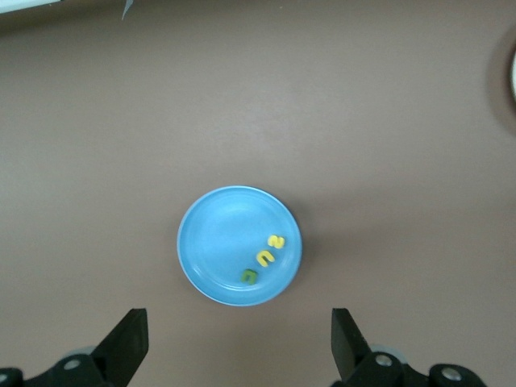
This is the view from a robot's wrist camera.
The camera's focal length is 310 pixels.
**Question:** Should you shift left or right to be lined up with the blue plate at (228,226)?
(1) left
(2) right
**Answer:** 1

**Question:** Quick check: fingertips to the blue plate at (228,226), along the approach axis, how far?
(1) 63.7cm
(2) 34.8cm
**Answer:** 2

